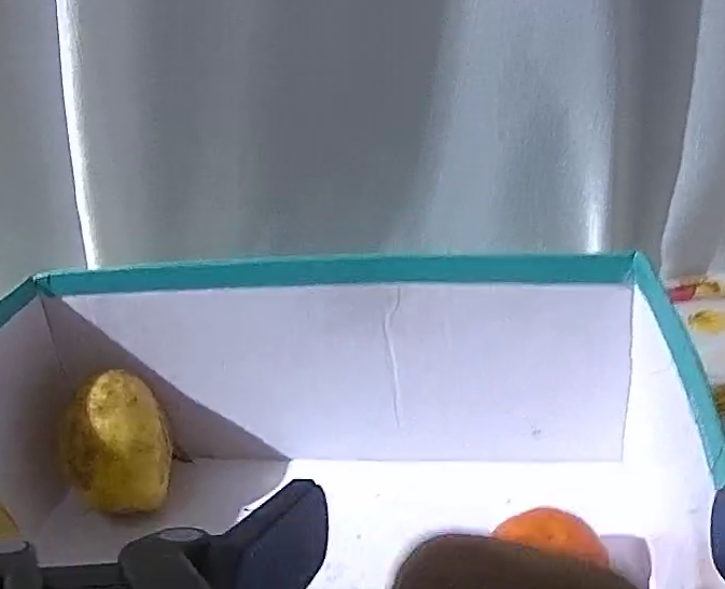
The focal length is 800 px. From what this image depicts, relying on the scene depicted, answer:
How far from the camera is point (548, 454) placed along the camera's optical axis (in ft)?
1.164

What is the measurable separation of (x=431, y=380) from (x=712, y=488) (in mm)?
182

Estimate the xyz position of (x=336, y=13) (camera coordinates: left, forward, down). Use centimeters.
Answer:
(1.7, 39.9, -14.4)

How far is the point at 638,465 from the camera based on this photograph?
0.317 meters

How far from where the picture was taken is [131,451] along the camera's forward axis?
0.338 metres

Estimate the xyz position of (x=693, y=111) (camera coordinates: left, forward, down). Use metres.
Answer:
(-0.183, 0.416, -0.105)

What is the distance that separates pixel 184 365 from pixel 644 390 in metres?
0.207

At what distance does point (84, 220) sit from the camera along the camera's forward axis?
0.433 meters

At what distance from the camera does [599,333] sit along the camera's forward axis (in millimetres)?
320

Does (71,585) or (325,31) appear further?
(325,31)

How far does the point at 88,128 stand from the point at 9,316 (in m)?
0.111

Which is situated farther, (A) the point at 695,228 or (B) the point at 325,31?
(A) the point at 695,228

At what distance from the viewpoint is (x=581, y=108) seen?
1.367ft

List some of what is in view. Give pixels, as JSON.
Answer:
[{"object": "orange", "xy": [549, 533]}]

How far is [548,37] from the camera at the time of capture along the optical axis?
1.309 ft

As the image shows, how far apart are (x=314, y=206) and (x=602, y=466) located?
0.214m

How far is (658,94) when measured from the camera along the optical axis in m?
0.414
